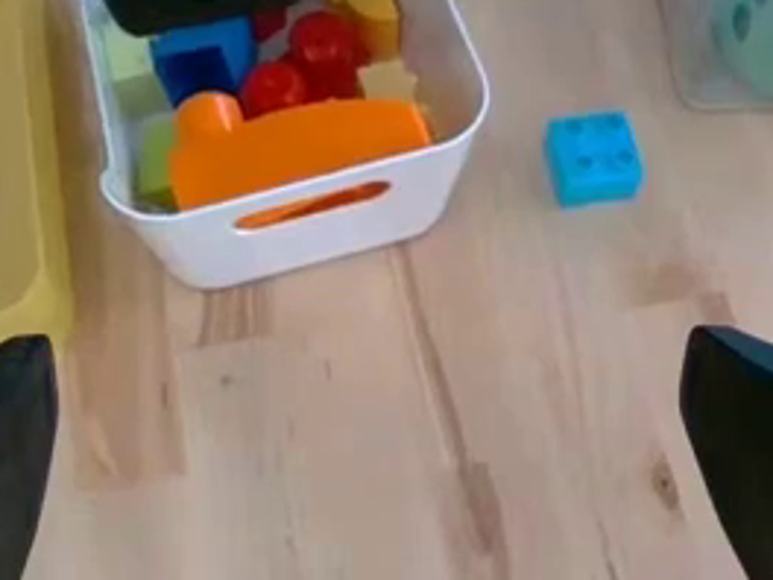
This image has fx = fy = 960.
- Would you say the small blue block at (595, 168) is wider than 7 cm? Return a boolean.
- false
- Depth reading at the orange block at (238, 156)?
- 34.6 cm
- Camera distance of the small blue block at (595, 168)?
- 38.2 cm
